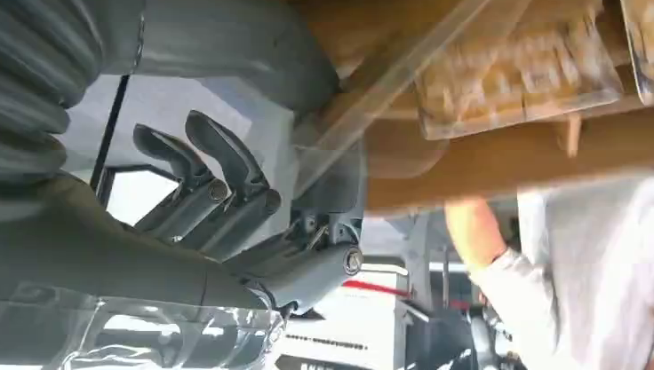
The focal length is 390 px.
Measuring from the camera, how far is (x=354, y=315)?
3.90 m

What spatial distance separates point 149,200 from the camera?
194.6 cm

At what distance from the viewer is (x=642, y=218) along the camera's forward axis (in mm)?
691

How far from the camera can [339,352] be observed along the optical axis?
12.352 feet

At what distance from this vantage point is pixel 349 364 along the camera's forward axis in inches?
147.28

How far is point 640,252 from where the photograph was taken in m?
0.69

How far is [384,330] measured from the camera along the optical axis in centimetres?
382.6

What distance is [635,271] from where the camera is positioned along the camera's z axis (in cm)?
69.6
